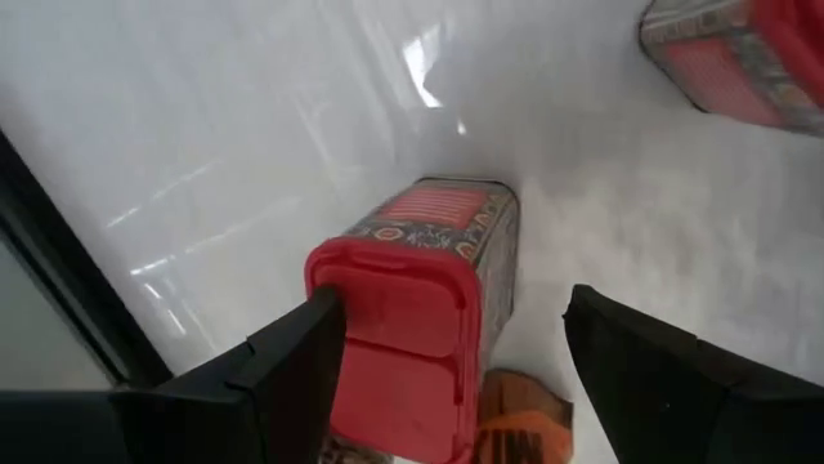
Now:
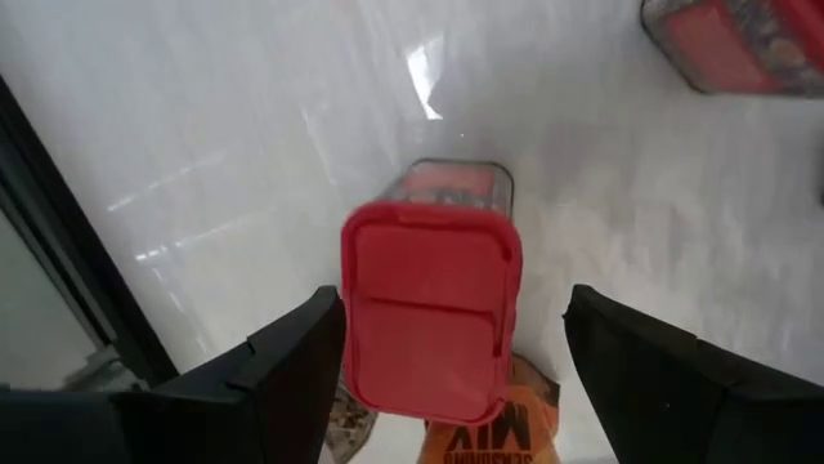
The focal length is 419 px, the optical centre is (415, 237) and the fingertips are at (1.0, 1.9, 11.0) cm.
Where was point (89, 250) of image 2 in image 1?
[82, 270]
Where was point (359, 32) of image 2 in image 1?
[351, 27]
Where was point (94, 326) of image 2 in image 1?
[96, 349]
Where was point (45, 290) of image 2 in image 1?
[40, 314]
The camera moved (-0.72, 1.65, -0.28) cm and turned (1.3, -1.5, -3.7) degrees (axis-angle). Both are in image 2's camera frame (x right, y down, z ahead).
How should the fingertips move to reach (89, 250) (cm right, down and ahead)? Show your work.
Match in image 1: (82, 270)
Lens distortion: small
Without the rotation = (82, 270) rotated by (-1.3, 1.5, 3.7) degrees = (97, 258)
Shift in x = 97 - 89 = 8 px, too small to triangulate
Depth by eye ~ 21.6 cm
Right of the camera ~ -17.1 cm
Down from the camera ~ 0.7 cm
Offset = (right, down, depth) - fingertips = (-17.1, 0.7, 21.6) - (1.0, 1.9, 11.0) = (-18.1, -1.2, 10.6) cm
Would closing now pinch that exact spot? no
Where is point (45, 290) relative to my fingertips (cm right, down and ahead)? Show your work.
Match in image 1: (40, 314)
Lens distortion: small
Without the rotation = (40, 314) rotated by (-1.3, 1.5, 3.7) degrees = (54, 298)
Shift in x = 54 - 45 = 9 px, too small to triangulate
Depth by eye ~ 22.4 cm
Right of the camera ~ -20.1 cm
Down from the camera ~ 2.9 cm
Offset = (right, down, depth) - fingertips = (-20.1, 2.9, 22.4) - (1.0, 1.9, 11.0) = (-21.1, 1.0, 11.4) cm
Would closing now pinch that exact spot? no
